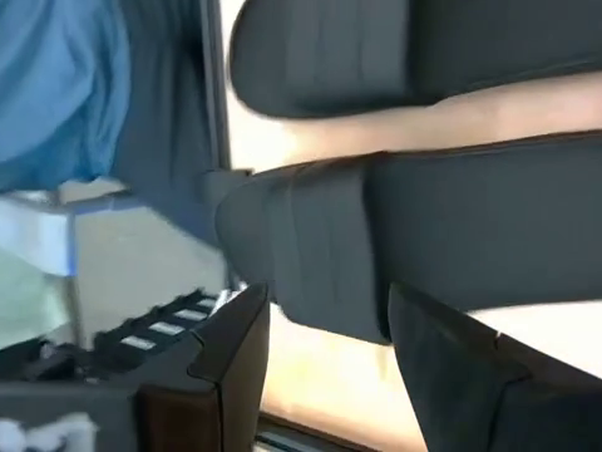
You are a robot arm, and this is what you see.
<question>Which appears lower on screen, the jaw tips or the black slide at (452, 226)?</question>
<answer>the jaw tips</answer>
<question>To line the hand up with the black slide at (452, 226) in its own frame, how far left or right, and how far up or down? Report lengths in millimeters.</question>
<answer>78 millimeters to the right, then 21 millimeters down</answer>
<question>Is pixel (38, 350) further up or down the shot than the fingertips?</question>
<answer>down</answer>
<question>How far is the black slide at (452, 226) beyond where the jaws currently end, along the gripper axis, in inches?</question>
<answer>4.4 inches</answer>
